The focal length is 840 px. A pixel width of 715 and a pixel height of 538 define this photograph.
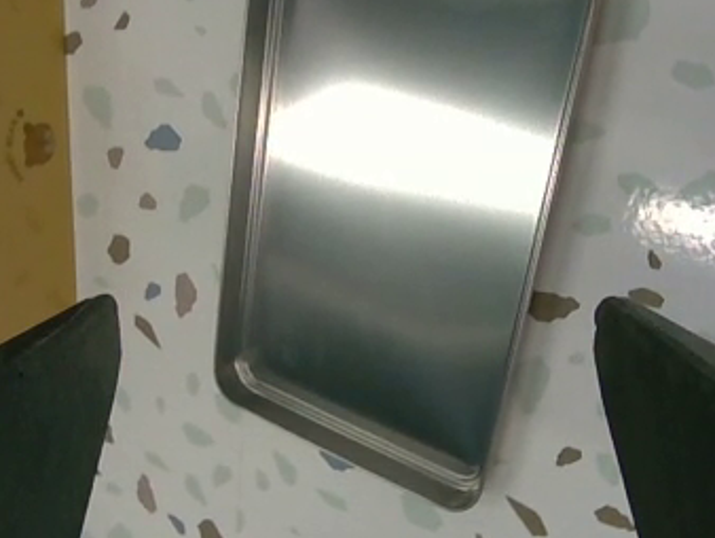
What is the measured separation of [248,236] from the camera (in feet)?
1.069

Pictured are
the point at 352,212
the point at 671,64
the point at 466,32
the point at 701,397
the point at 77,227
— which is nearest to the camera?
the point at 701,397

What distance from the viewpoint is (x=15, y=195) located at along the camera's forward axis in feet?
1.141

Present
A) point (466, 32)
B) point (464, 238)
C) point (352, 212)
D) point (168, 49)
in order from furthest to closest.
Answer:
point (168, 49) > point (352, 212) > point (464, 238) > point (466, 32)

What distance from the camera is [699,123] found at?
9.09 inches

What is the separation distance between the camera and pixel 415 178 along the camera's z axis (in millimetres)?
281

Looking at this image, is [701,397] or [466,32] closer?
[701,397]

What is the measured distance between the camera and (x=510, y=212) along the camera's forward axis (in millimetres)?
267

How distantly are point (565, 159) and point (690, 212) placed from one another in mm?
40

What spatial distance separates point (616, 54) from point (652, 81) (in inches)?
0.51

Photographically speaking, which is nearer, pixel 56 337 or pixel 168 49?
pixel 56 337

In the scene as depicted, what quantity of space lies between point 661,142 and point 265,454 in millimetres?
211

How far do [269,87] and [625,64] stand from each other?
0.127m

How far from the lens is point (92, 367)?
134 mm

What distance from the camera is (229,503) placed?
0.382 meters

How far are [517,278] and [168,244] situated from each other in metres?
0.155

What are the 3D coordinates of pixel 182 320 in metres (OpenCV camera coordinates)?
(-0.075, 0.022, 0.362)

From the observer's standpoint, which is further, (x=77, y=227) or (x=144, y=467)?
(x=144, y=467)

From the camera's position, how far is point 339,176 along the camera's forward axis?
0.973ft

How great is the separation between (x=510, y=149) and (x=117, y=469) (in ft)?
0.875

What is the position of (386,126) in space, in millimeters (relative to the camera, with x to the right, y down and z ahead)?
(10, -49, 281)

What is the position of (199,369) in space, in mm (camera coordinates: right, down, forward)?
(-68, 43, 366)

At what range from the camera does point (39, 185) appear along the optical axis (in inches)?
14.07
